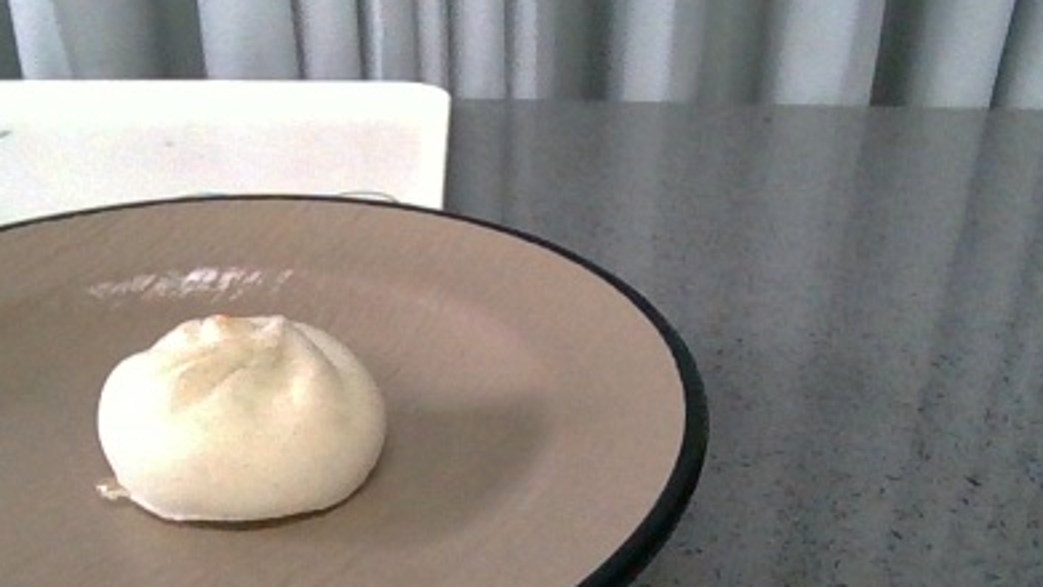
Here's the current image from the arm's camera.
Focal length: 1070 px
In real life, the cream-white bun is about 6 cm long.
For the cream-white bun, the width is 4 cm.
The cream-white bun lies at roughly 21 cm from the camera.
